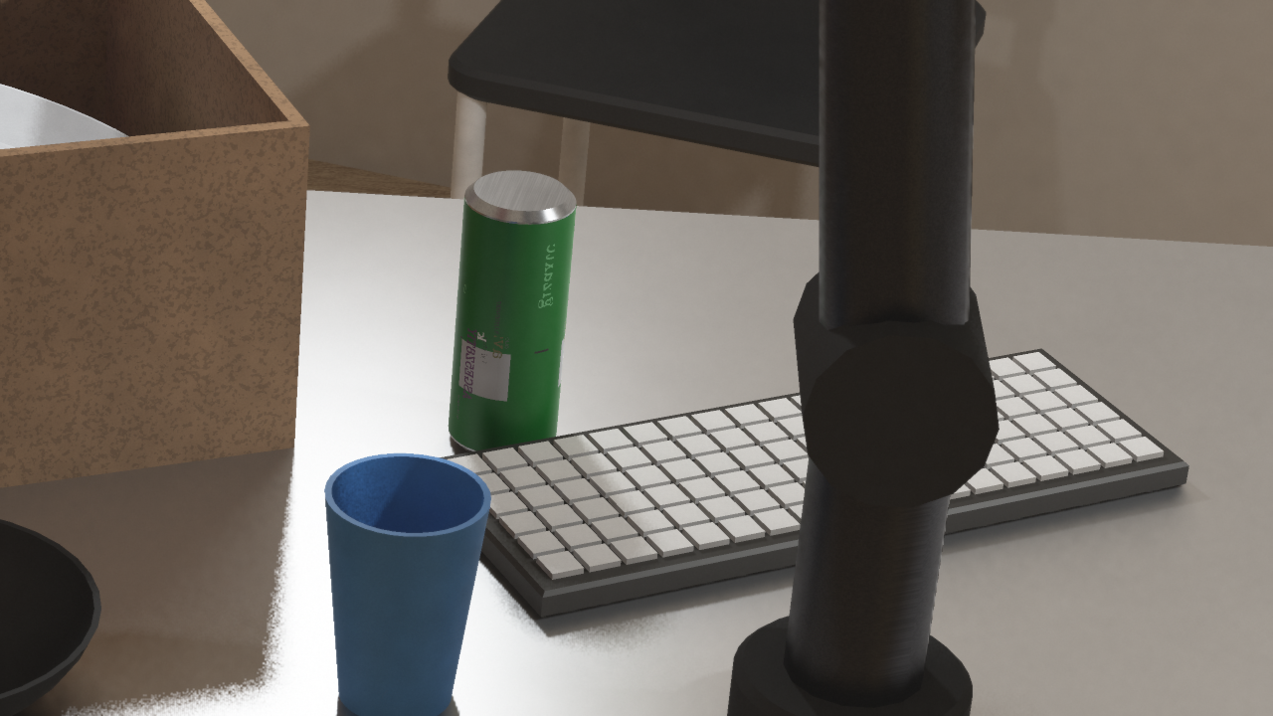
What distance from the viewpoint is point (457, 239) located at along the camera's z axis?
1.947 m

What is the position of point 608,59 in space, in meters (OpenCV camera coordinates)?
(-0.026, -0.277, 3.317)

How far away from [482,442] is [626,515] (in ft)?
0.318

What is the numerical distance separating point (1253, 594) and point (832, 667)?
11.02 inches

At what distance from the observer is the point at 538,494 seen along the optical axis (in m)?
1.673

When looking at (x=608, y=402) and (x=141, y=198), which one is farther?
(x=608, y=402)

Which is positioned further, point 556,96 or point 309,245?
point 556,96

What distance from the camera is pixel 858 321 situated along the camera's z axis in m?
1.423

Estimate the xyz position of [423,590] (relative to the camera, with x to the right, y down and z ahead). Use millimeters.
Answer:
(-89, 96, 1485)

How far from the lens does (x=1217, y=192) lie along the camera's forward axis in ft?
12.687

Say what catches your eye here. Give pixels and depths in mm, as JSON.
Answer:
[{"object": "cup", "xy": [402, 578], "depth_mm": 1480}, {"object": "can", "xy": [511, 309], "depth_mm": 1691}]

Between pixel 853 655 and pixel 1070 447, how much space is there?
1.009 feet

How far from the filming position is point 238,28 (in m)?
4.115

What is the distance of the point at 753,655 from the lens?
1530mm

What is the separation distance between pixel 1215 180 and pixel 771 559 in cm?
229.3

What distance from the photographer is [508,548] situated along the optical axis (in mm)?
1633

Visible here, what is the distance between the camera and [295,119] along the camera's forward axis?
1654 millimetres
